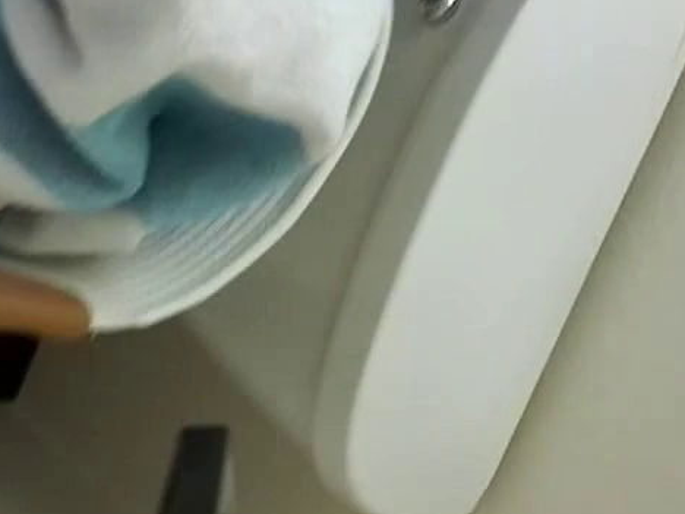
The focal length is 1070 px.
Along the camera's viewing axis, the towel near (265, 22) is 45.3 centimetres out.
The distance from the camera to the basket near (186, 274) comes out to 62.9 centimetres.
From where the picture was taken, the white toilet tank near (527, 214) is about 77.3 centimetres away.
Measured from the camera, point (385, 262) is 75.1 centimetres away.
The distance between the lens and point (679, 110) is 84.0 centimetres.
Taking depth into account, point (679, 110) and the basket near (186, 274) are 42.6 centimetres apart.
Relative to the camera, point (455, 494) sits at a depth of 83.6 centimetres.
